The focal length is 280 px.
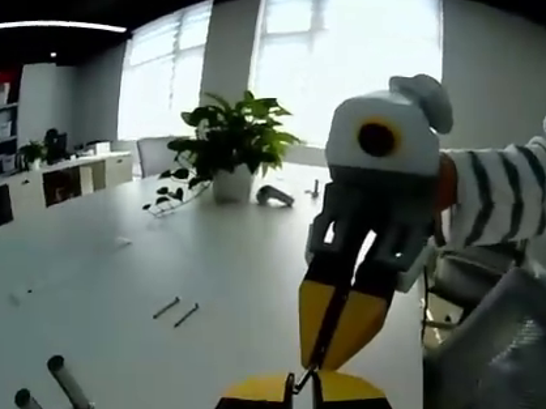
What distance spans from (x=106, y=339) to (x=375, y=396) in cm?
32.4

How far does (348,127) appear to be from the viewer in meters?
0.163

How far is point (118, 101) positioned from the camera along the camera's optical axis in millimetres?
3683

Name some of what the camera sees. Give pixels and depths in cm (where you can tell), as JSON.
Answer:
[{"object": "loose cotter pins", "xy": [169, 306], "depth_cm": 34.6}, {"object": "cotter pin", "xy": [306, 374]}, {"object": "upright metal pins", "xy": [71, 383]}]

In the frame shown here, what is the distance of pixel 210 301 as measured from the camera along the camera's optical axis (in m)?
0.370

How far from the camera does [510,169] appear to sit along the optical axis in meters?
0.197

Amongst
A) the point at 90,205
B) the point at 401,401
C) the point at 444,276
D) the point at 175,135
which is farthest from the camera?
the point at 175,135

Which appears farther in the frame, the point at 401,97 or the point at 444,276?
the point at 444,276

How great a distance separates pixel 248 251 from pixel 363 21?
2.557 m

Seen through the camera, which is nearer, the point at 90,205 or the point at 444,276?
the point at 90,205

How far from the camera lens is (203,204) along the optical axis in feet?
2.805

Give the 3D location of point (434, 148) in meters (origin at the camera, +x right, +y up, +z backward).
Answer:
(0.098, 0.039, -0.149)

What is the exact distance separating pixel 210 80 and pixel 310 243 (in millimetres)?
3051

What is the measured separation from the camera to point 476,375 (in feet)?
0.607

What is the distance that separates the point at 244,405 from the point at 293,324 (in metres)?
0.273

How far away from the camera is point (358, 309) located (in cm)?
12.9

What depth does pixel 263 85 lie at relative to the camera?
8.635 feet

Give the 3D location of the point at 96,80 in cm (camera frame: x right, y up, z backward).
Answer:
(-317.0, 235.4, -387.1)
